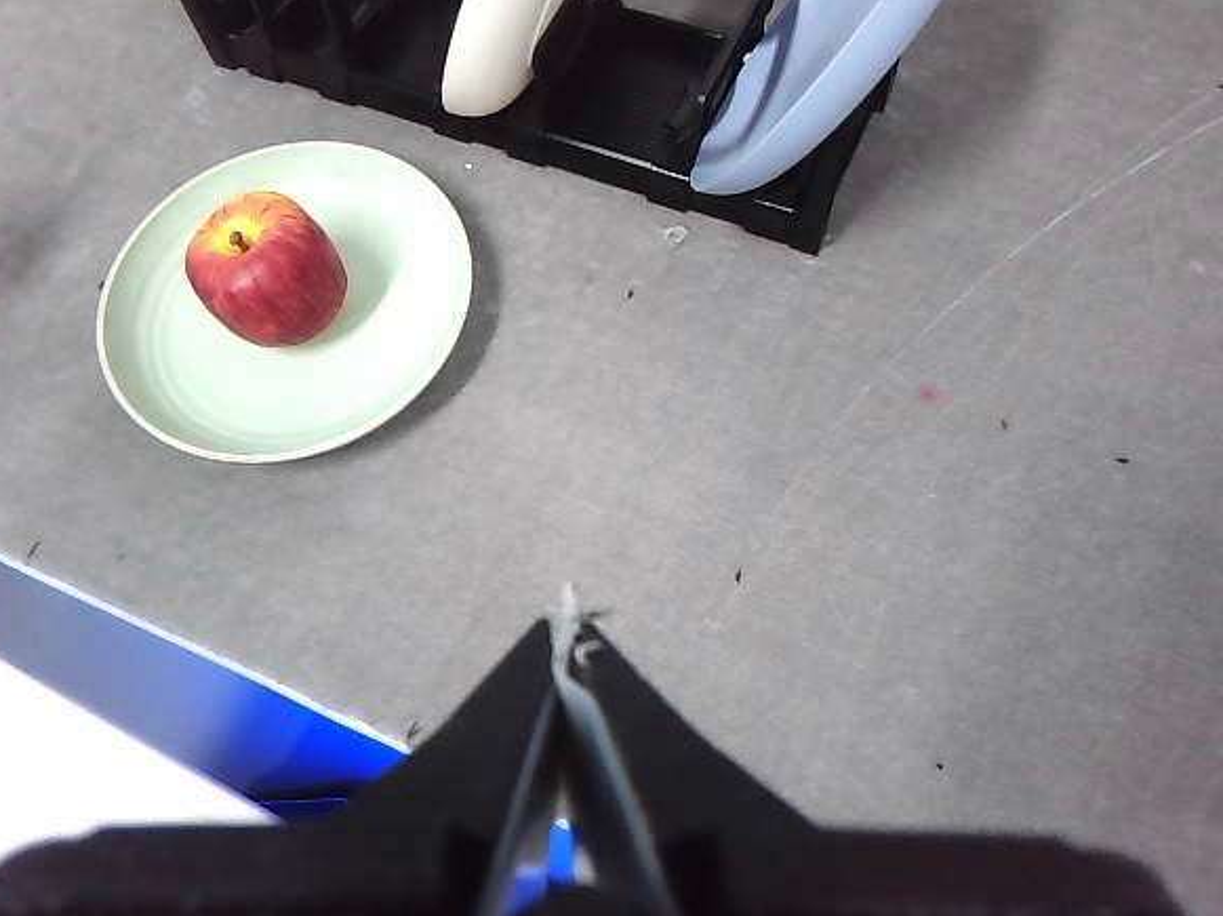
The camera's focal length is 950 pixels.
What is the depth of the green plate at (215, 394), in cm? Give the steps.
Actual size ≈ 19.6 cm
Edge pixels: (102, 363), (466, 242)
Size in pixels = √((466 − 102)² + (363 − 242)²) = 384 px
Distance = focal length × actual size / size in pixels = 950 × 19.6 / 384 = 48.5 cm
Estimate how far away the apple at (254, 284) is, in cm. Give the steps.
Actual size ≈ 6.5 cm
Edge pixels: (220, 319), (316, 223)
Size in pixels = √((316 − 220)² + (319 − 223)²) = 136 px
Distance = focal length × actual size / size in pixels = 950 × 6.5 / 136 = 45.4 cm
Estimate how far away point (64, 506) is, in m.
0.48
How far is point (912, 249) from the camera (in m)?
0.50
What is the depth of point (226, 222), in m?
0.46
